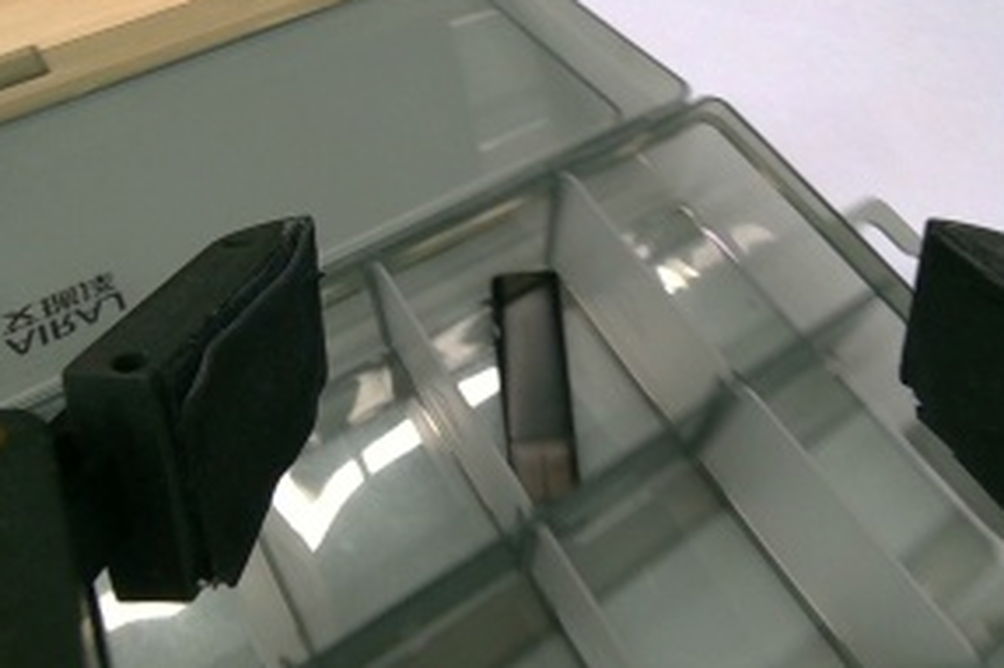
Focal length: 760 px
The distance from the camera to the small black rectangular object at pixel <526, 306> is 19.0 centimetres.
